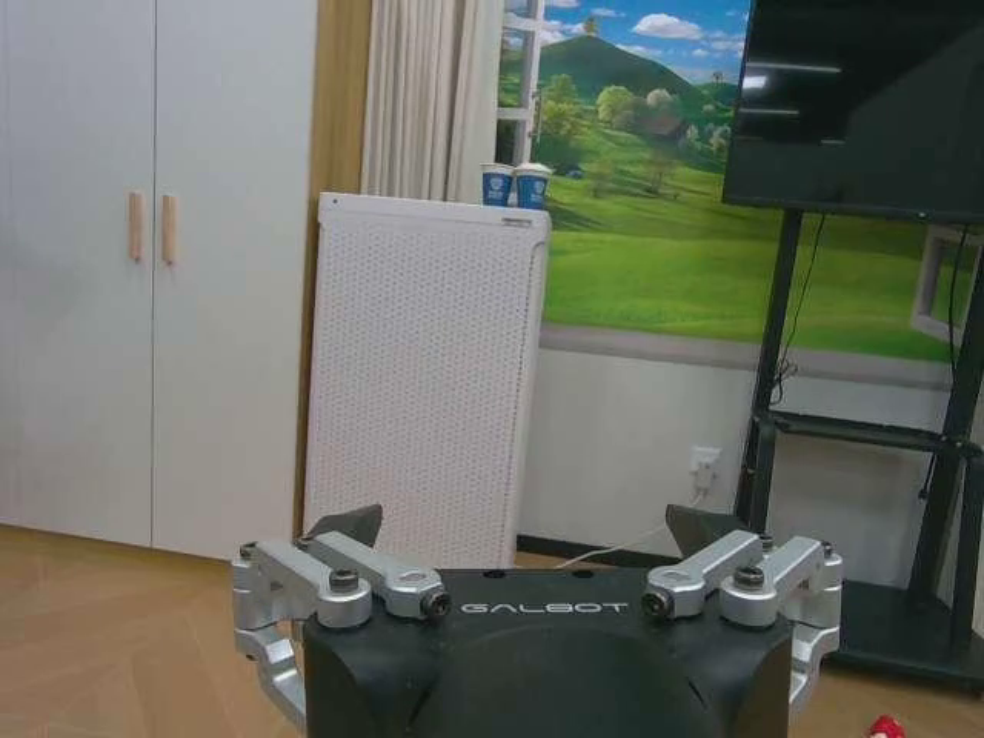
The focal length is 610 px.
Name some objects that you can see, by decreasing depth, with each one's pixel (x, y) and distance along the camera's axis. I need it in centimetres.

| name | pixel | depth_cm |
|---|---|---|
| white power socket | [704, 460] | 189.2 |
| beige curtain | [431, 122] | 173.6 |
| black metal TV stand | [909, 632] | 159.2 |
| blue paper cup | [497, 179] | 152.0 |
| blue paper cup | [532, 179] | 149.6 |
| white wardrobe | [154, 154] | 148.8 |
| black flat-screen television | [875, 108] | 147.0 |
| white perforated cabinet | [428, 312] | 146.8 |

